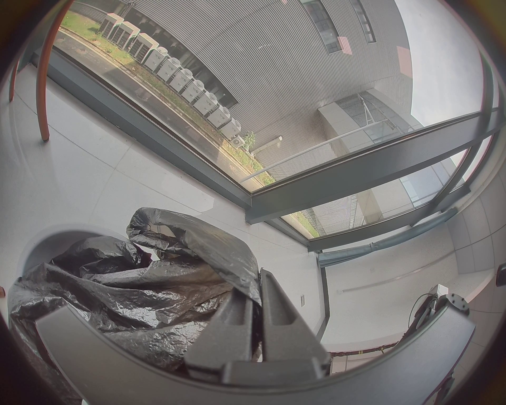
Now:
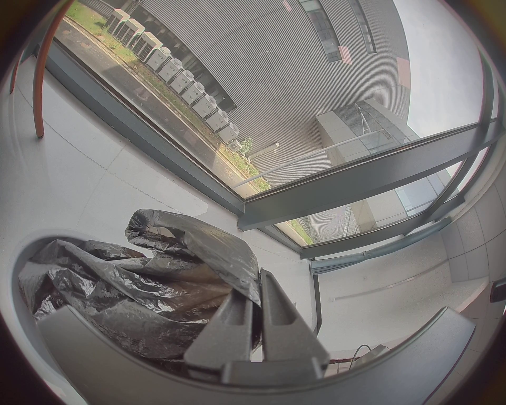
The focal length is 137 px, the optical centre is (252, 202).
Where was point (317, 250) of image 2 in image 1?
[324, 242]
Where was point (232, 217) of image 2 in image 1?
[239, 211]
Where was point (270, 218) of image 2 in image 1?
[276, 211]
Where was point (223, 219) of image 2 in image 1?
[230, 213]
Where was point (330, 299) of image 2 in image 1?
[338, 292]
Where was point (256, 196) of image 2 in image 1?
[262, 190]
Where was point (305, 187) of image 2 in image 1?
[310, 179]
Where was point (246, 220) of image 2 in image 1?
[253, 213]
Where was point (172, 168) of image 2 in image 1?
[178, 164]
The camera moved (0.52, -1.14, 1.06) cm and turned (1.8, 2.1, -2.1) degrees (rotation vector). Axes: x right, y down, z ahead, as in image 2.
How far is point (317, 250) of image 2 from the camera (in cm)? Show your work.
In image 1: (324, 242)
Lens distortion: too large to triangulate
Estimated depth ≈ 176.4 cm
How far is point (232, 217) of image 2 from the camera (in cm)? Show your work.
In image 1: (239, 211)
Lens distortion: small
Without the rotation = (239, 211) rotated by (-1.8, -2.1, 2.1) degrees = (233, 215)
Disparity in y = 215 − 217 = -2 px, too small to triangulate
Estimated depth ≈ 75.0 cm
